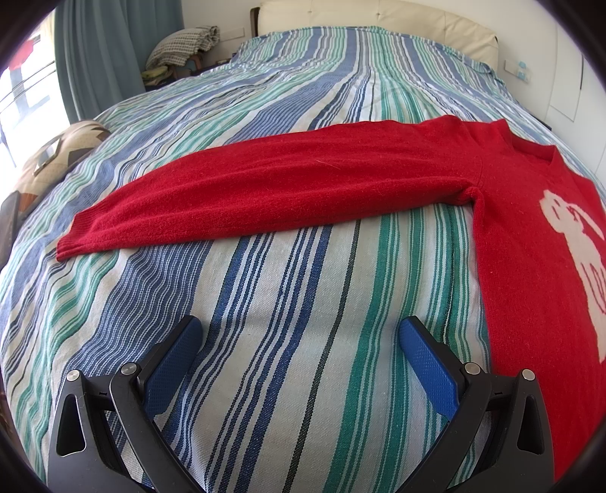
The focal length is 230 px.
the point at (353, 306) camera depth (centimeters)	9.3
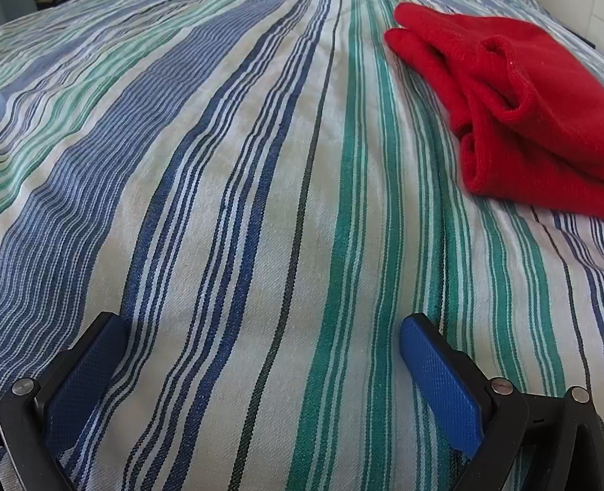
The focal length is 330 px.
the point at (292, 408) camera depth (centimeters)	7.9
